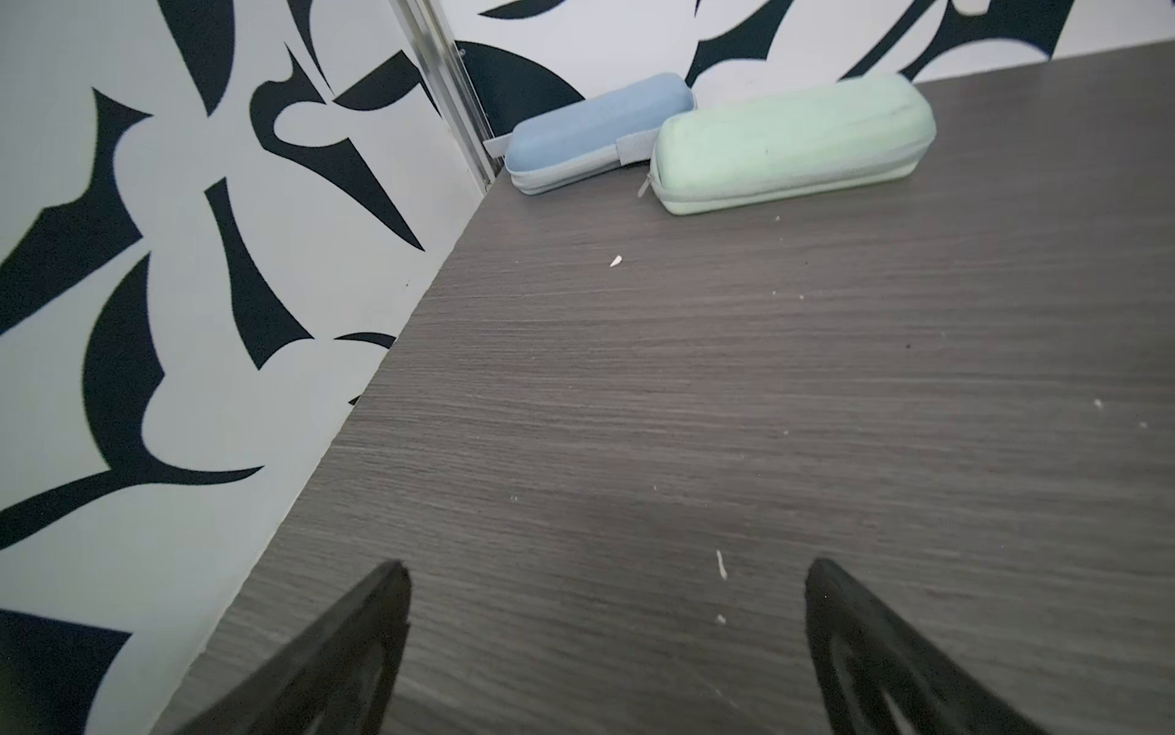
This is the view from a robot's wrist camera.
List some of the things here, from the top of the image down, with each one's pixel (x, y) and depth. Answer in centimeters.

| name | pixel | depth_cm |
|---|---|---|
| light green pencil case | [861, 131] | 25.3 |
| blue pencil case | [584, 139] | 36.6 |

